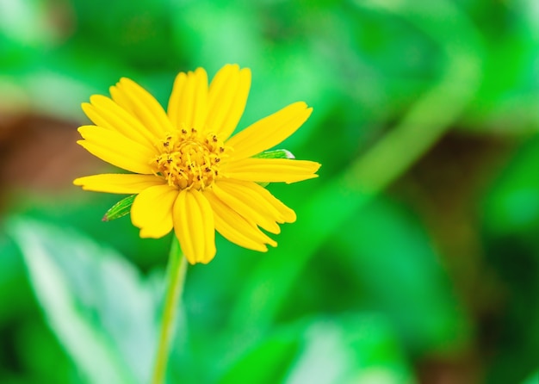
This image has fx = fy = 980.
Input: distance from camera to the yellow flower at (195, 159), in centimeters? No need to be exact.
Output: Around 10 cm.
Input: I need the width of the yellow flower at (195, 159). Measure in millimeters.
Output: That'd be about 24 mm.
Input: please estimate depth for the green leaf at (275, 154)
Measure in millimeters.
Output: Around 99 mm.
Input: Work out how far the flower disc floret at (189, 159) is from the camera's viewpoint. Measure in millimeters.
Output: 103 mm.
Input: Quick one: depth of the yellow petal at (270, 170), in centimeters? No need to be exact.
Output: Around 10 cm.
